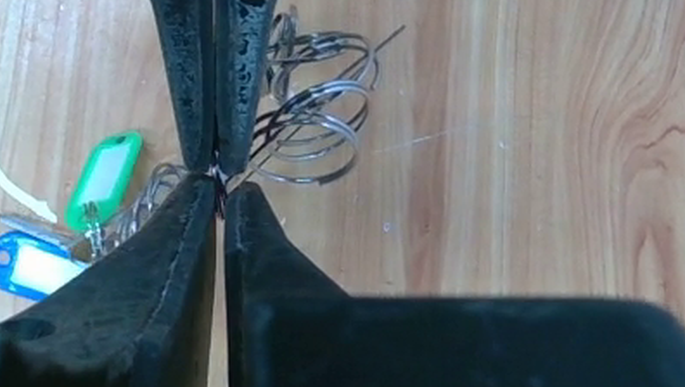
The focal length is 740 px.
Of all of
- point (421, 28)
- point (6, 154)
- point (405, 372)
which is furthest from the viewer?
point (421, 28)

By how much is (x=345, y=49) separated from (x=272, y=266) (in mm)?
204

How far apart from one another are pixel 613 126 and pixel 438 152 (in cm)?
7.3

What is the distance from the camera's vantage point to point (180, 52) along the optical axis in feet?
0.363

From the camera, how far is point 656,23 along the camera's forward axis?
316 mm

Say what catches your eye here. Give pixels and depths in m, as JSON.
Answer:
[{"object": "green tag", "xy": [106, 178], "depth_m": 0.265}]

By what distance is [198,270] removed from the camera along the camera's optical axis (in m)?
0.098

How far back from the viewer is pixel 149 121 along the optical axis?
0.278m

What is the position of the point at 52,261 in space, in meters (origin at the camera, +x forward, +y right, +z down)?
(0.270, -0.108, 0.026)

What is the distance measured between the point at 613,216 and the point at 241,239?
0.777 feet

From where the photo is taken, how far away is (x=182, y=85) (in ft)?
0.381

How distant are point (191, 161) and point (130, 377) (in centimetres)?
8.2

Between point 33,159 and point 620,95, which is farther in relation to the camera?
point 620,95

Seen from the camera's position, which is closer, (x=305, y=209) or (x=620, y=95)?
(x=305, y=209)

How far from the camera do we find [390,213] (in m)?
0.296

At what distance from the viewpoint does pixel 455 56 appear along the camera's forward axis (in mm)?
300

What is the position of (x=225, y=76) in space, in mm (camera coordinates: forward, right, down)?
(117, -19, -19)

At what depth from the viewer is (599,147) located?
1.023 feet
